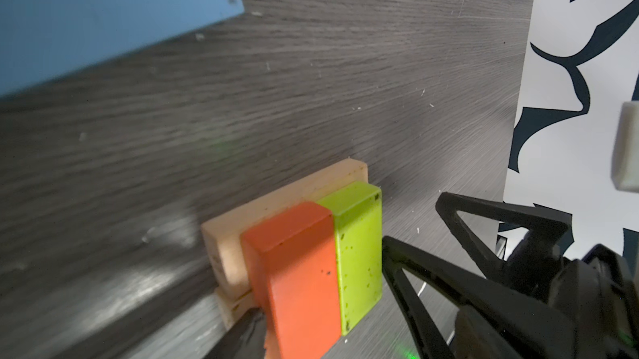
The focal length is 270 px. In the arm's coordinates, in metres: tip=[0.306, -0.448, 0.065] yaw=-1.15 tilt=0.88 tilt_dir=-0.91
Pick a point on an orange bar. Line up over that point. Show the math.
Orange bar: pixel (300, 294)
Where the gripper would land: (322, 301)
Gap right in the image ~ -0.010 m
Gap up in the image ~ 0.009 m
Image right, in the arm's axes = (cos(yaw), sin(yaw)) = (cos(-1.15), sin(-1.15)) = (0.408, -0.913)
Image up, in the arm's axes = (-sin(yaw), cos(yaw)) = (0.913, 0.408)
Move = gap right * image right + gap up * image up = -0.010 * (0.408, -0.913) + 0.009 * (0.913, 0.408) = (0.004, 0.013) m
Goal = tip + move = (0.306, -0.448) + (0.004, 0.013) = (0.310, -0.435) m
Distance to move = sqrt(0.004**2 + 0.013**2) = 0.014 m
Lined up already (within 0.02 m)? 0.014 < 0.02, so yes
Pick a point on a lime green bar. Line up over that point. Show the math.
Lime green bar: pixel (359, 261)
Where the gripper would land: (322, 301)
Gap right in the image ~ 0.020 m
Gap up in the image ~ 0.006 m
Image right, in the arm's axes = (cos(yaw), sin(yaw)) = (cos(-1.15), sin(-1.15)) = (0.408, -0.913)
Image up, in the arm's axes = (-sin(yaw), cos(yaw)) = (0.913, 0.408)
Move = gap right * image right + gap up * image up = 0.020 * (0.408, -0.913) + 0.006 * (0.913, 0.408) = (0.014, -0.016) m
Goal = tip + move = (0.306, -0.448) + (0.014, -0.016) = (0.320, -0.464) m
Distance to move = sqrt(0.014**2 + (-0.016)**2) = 0.021 m
Lined up already (within 0.02 m)? 0.021 >= 0.02, so no
